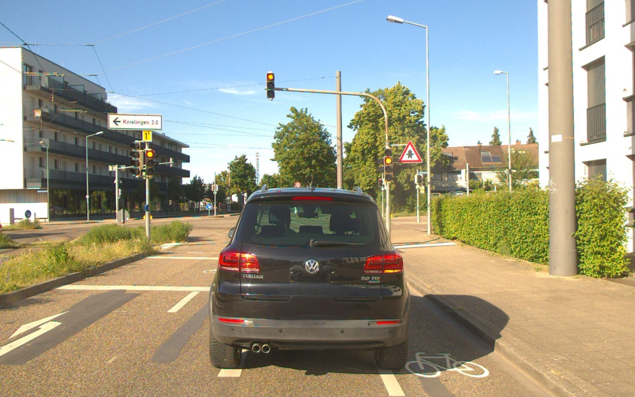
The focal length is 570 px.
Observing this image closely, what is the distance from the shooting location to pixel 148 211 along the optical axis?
246ft

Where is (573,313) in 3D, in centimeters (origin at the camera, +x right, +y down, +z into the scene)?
(329, 141, 726)

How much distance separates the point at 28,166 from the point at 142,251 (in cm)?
4717

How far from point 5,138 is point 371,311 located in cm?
6014

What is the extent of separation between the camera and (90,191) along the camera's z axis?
2669 inches

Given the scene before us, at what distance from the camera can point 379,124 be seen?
49393mm

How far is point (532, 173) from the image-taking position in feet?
202

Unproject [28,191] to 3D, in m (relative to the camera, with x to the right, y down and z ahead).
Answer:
(-29.24, -0.67, 57.49)

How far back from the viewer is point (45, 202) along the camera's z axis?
5752cm

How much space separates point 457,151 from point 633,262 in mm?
67220

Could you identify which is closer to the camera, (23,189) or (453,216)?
(453,216)

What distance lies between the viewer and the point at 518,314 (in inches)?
284

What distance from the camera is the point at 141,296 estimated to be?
365 inches

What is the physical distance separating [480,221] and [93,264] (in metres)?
10.7

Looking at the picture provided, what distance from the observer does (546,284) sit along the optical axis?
9660 millimetres

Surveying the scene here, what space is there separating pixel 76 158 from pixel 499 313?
212 feet

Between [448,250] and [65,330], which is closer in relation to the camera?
[65,330]

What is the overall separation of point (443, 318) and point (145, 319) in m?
3.98

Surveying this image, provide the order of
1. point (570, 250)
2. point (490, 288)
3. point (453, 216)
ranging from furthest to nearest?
point (453, 216), point (570, 250), point (490, 288)

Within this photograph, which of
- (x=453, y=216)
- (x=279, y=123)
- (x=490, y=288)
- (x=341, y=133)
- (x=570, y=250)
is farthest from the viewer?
(x=279, y=123)

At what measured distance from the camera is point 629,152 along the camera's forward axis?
1525cm

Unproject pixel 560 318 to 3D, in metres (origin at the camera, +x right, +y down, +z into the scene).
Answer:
(2.98, 1.41, 6.93)

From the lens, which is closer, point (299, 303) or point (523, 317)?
point (299, 303)
